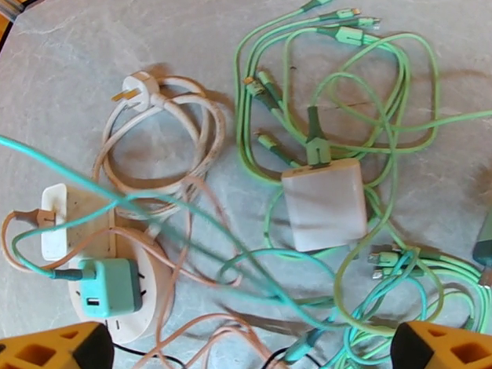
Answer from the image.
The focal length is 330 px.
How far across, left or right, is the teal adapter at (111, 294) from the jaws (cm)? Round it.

Best guess: 10 cm left.

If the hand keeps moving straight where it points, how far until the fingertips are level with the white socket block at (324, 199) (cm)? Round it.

The white socket block at (324, 199) is 11 cm ahead.

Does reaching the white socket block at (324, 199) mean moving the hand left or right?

Right.

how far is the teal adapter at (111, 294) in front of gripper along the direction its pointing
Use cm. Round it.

8 cm forward.

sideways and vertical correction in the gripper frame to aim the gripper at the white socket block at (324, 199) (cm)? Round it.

Aligning the claw with the white socket block at (324, 199) in the gripper's own frame takes 4 cm right and 2 cm down.

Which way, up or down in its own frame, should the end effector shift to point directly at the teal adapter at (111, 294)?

For pointing at the teal adapter at (111, 294), the required vertical shift in the gripper frame is down.

